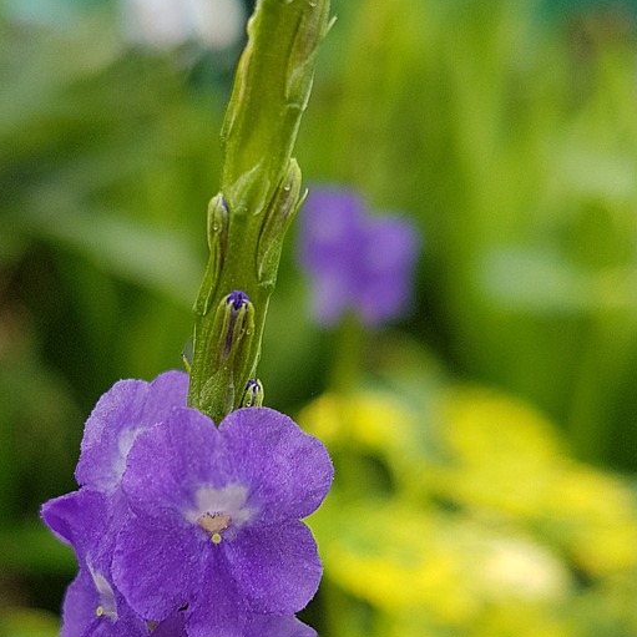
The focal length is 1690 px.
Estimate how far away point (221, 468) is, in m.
0.086
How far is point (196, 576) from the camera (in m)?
0.088
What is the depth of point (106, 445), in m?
0.091
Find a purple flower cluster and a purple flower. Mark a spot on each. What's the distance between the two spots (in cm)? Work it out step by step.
Purple flower cluster: pixel (196, 590), depth: about 8.8 cm
Purple flower: pixel (221, 521), depth: about 8.8 cm
Offset across the image: about 0.4 cm
Depth offset = 8.8 - 8.8 = 0.0 cm
Distance = sqrt(offset across the image^2 + depth offset^2) = sqrt(0.4^2 + 0.0^2) = 0.4 cm
